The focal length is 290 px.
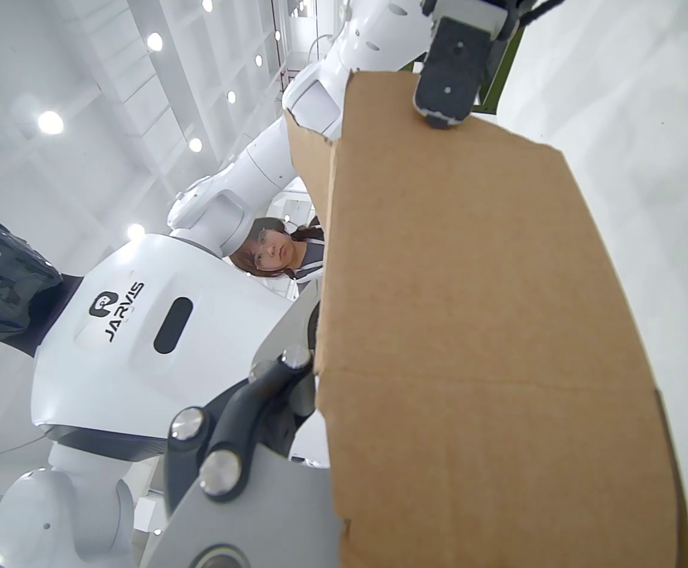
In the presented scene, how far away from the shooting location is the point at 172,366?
318 mm

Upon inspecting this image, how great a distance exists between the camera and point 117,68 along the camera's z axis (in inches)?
134.66

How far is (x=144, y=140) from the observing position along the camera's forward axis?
3.98 metres

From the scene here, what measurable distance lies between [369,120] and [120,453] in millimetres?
441

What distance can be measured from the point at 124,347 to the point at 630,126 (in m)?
0.54

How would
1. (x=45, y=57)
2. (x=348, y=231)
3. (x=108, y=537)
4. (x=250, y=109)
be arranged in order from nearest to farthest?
(x=348, y=231) < (x=108, y=537) < (x=45, y=57) < (x=250, y=109)

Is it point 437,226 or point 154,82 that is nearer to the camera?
point 437,226

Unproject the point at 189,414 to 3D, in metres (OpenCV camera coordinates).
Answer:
(-0.041, 0.034, 0.073)

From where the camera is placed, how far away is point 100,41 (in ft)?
10.31

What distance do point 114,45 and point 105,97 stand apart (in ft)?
2.23

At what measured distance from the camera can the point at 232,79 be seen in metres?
5.22

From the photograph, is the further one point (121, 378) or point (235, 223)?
point (235, 223)

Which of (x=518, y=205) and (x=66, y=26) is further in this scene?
(x=66, y=26)

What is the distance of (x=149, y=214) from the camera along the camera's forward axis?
434.2cm

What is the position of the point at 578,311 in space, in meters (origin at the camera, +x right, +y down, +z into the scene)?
(0.058, 0.007, 0.068)

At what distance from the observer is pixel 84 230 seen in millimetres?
3653

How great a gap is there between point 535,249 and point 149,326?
36.6cm

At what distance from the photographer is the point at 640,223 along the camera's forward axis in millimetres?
220

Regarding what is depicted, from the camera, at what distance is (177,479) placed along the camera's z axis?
0.06 m

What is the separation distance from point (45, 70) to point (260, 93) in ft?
13.15

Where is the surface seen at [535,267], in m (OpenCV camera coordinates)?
(0.050, -0.004, 0.073)

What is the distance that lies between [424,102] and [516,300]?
0.246 ft

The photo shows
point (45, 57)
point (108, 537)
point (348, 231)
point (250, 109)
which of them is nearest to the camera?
point (348, 231)
